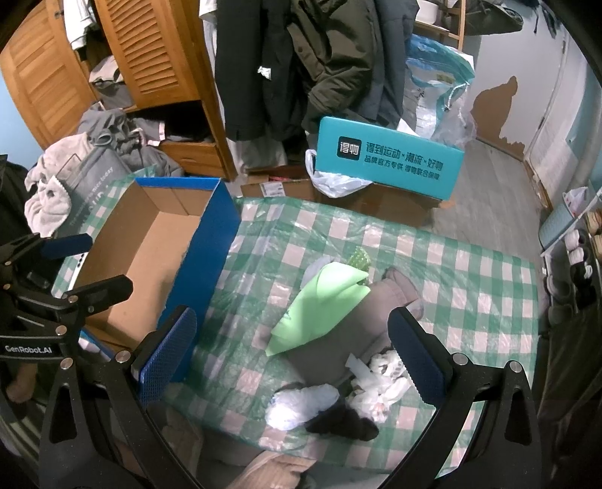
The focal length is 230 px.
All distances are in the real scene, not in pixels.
Please determine how far apart the spot at [415, 63] and the spot at [274, 211] are. Answer in a sentence.
The distance is about 0.460 metres.
i need the depth for the spot at [476, 273]
Tell me briefly.
Estimated at 0.320 metres.
Camera-to-spot at [415, 63] range? Answer in a sentence.
The camera is 0.339 metres from the spot at [415, 63].
How far back from the lens is the spot at [350, 110]? Tell me briefly.
0.465 metres from the camera.
Tell me whether the spot at [261, 338] is closer to the camera than the spot at [436, 107]. (Y/N)
Y
Between the spot at [274, 211] and the spot at [392, 302], what's closest to the camera? Answer in a sentence.
The spot at [392, 302] is nearer.
How far is the spot at [350, 110] away from the spot at [392, 302]? Answer in a sentence.
It comes to 0.430 metres.
What distance is there between the spot at [436, 107] and the spot at [476, 273]? Tell me briefly.
About 0.366 metres.
